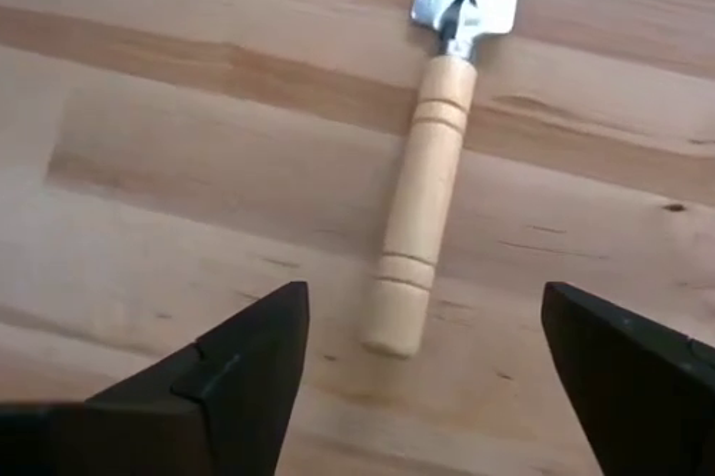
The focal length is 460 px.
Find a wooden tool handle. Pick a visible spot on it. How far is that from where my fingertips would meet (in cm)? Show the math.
Where the fingertips would meet: at (435, 297), depth ≈ 10.9 cm
Wooden tool handle: at (408, 260), depth ≈ 15.1 cm
Forward = object depth − fingertip depth = 15.1 − 10.9 = 4.2 cm
Right of the fingertips ≈ -0.5 cm
Down from the fingertips ≈ -0.5 cm
Distance = √(forward² + right² + down²) = √(4.2² + (-0.5)² + (-0.5)²) = 4.3 cm
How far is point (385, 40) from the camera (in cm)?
16.9
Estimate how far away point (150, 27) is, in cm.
16.8
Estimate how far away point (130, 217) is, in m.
0.160
